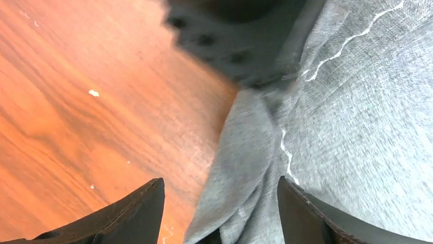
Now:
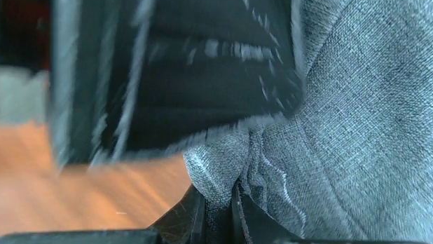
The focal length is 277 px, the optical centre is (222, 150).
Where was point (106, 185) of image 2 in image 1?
[115, 141]
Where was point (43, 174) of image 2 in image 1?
[39, 138]
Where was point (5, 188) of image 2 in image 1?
out of view
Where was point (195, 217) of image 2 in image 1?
on the gripper
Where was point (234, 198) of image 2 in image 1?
on the gripper
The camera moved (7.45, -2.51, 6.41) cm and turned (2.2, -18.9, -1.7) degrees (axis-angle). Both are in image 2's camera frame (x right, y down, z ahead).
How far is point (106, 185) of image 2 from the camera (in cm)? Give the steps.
Match in image 1: (115, 141)
Lens distortion: small
Corrected for the turn = (115, 141) rotated by (-2.2, 18.9, 1.7) degrees = (211, 150)
Parallax in x = 211 − 106 = 105 px
Pixels from centre = 211 − 222 = -11 px
Depth = (focal length × move right − pixels from centre × move ahead) / parallax = (277 × 7.45 − (-11) × 6.41) / 105 = (2063.65 − (-70.51)) / 105 = 2134.16 / 105 = 20.3 cm
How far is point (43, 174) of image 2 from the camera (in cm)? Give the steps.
Match in image 1: (39, 138)
Lens distortion: small
Corrected for the turn = (39, 138) rotated by (-2.2, 18.9, 1.7) degrees = (150, 146)
Parallax in x = 150 − 43 = 107 px
Pixels from centre = 150 − 222 = -72 px
Depth = (focal length × move right − pixels from centre × move ahead) / parallax = (277 × 7.45 − (-72) × 6.41) / 107 = (2063.65 − (-461.52)) / 107 = 2525.17 / 107 = 23.6 cm
